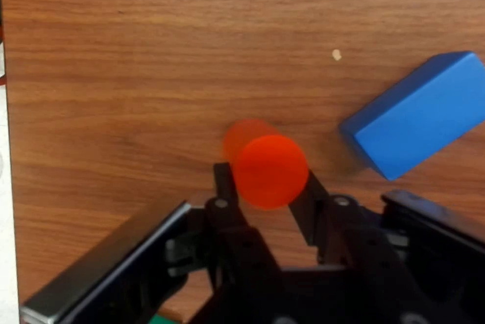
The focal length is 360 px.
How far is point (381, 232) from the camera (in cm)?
10.2
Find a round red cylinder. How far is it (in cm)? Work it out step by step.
Pixel: (270, 172)
Edge pixels: (232, 174), (300, 149)
Apparent size = sqrt((300 - 232)**2 + (174 - 149)**2) = 72 px
Physical size ~ 3.0 cm
Depth = focal length * physical size / apparent size = 360 * 3.0 / 72 = 15.0 cm
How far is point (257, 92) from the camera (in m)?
0.196
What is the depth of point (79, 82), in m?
0.210
